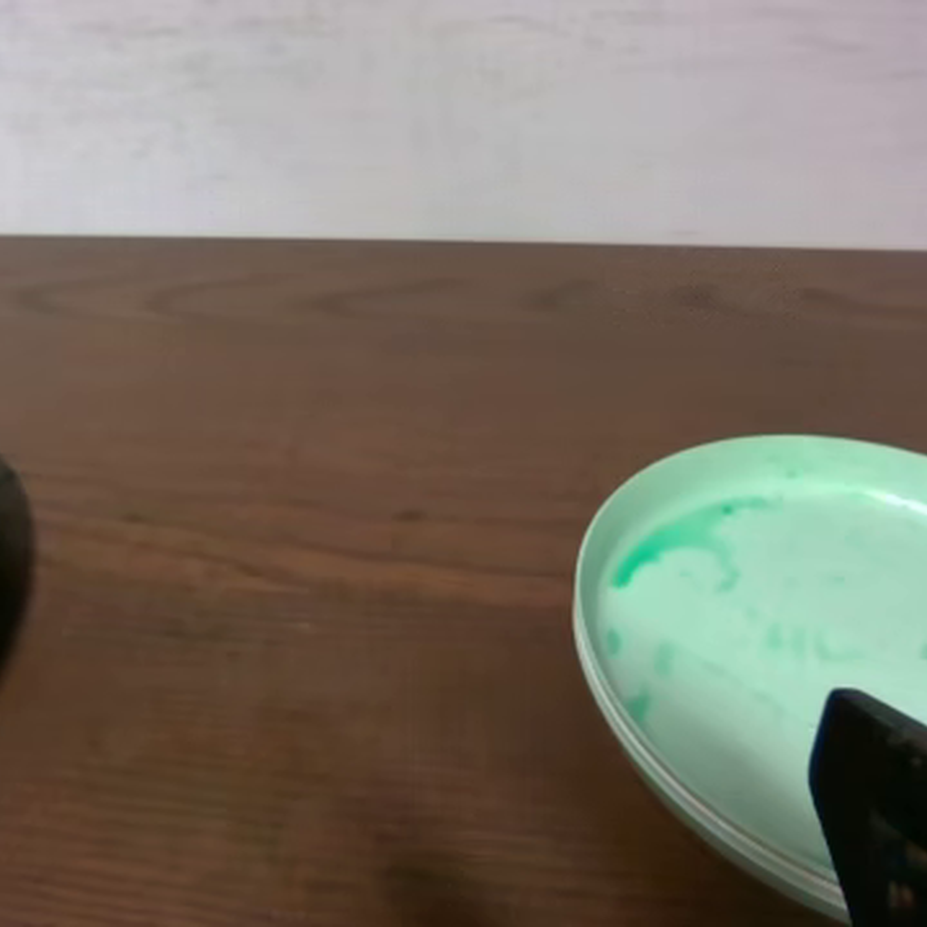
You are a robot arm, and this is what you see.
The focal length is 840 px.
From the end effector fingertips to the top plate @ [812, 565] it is 25.6 cm.
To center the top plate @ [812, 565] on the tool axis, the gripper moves 15.3 cm to the right and 8.7 cm down.
